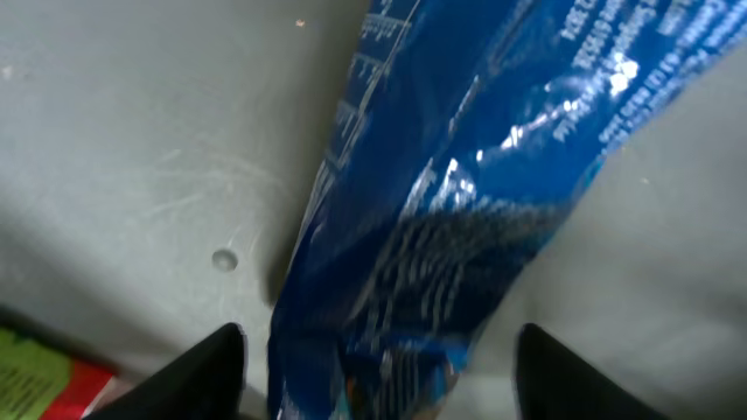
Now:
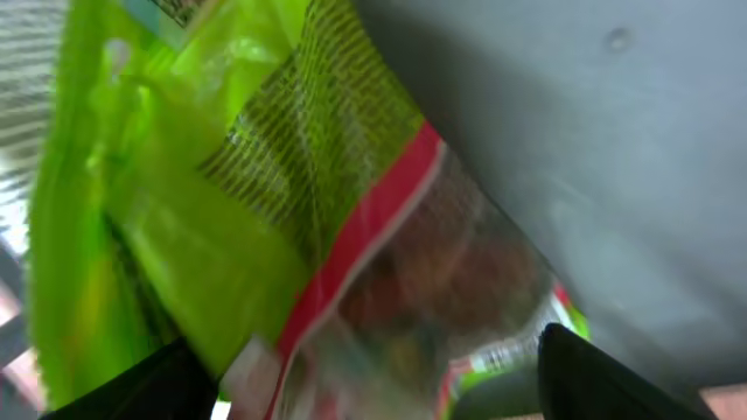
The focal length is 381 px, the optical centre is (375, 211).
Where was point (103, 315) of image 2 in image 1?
out of view
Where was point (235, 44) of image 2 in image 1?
out of view
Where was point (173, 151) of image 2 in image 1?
out of view
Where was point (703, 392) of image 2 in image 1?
out of view
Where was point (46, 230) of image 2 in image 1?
out of view
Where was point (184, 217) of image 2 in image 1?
out of view
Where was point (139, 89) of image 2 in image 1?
out of view
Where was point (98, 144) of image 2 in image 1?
out of view
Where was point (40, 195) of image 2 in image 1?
out of view
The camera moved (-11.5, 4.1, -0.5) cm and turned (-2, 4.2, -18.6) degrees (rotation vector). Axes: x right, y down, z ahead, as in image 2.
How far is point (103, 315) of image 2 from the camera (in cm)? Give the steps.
In image 1: out of view, so can't triangulate
Estimated depth ≈ 8.4 cm
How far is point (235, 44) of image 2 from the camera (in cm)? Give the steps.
In image 1: out of view, so can't triangulate
Estimated depth ≈ 8.8 cm
